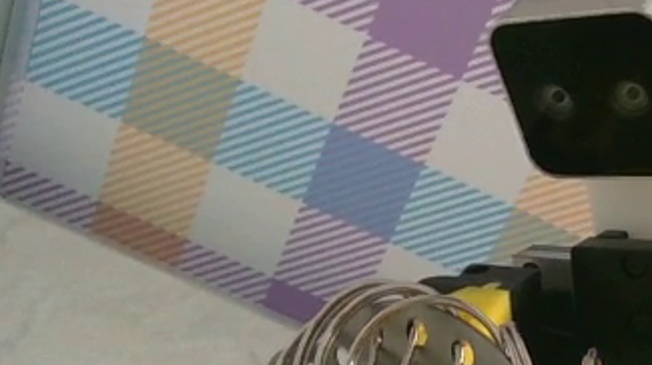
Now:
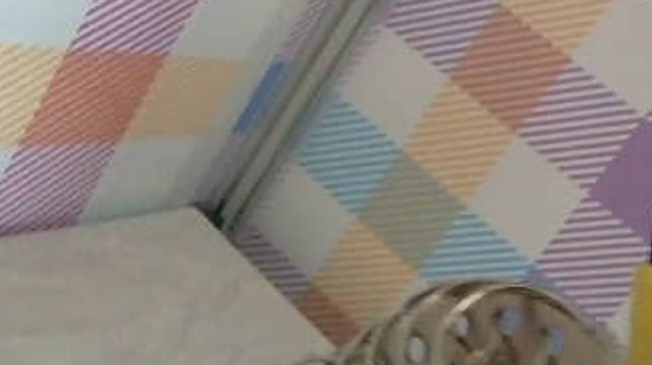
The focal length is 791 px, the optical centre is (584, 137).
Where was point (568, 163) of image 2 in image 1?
[336, 8]
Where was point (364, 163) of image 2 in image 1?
[107, 61]
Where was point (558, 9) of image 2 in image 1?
out of view
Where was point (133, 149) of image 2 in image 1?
out of view
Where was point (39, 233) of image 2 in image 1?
out of view
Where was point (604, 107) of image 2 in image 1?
out of view
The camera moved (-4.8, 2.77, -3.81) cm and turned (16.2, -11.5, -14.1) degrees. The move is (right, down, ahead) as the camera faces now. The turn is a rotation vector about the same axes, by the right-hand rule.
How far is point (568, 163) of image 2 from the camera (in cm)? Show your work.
Same point in image 1: (336, 8)
Lens distortion: small
Corrected for the turn = (336, 8) rotated by (-16.2, 11.5, 14.1) degrees = (513, 198)
Shift in x = 513 - 568 = -55 px
Pixels from centre = 513 - 584 = -71 px
Depth = (focal length * move right - pixels from centre * move ahead) / shift = (791 * (-4.8) - (-71) * (-3.81)) / (-55) = (-3796.8 - 270.51) / (-55) = -4067.31 / (-55) = 74.0 cm
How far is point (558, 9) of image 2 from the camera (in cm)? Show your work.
Same point in image 1: out of view, so can't triangulate
Depth: about 72.4 cm
